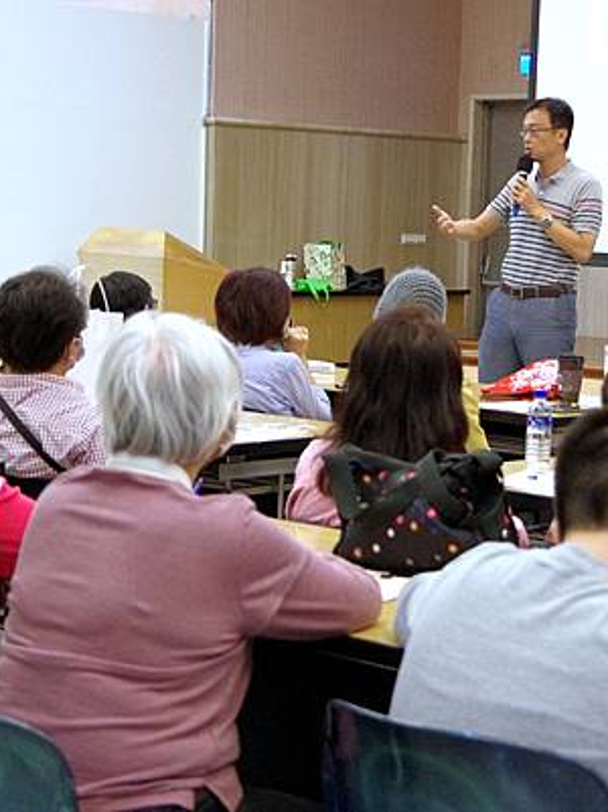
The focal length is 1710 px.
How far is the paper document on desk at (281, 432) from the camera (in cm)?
494.1
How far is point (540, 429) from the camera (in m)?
4.730
